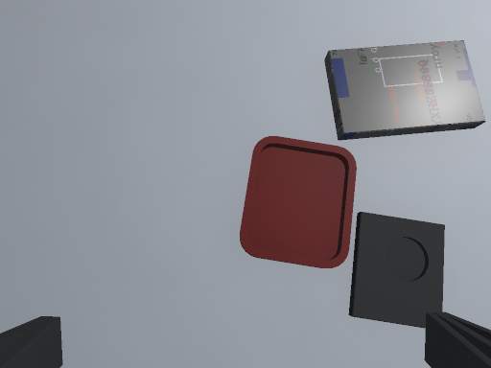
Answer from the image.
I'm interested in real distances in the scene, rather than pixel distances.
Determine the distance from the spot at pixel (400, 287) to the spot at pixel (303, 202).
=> 9.1 centimeters
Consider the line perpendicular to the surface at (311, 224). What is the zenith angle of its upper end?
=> 0 degrees
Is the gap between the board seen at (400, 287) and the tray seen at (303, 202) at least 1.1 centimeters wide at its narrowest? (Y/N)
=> N
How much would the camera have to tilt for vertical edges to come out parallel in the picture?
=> 77 degrees
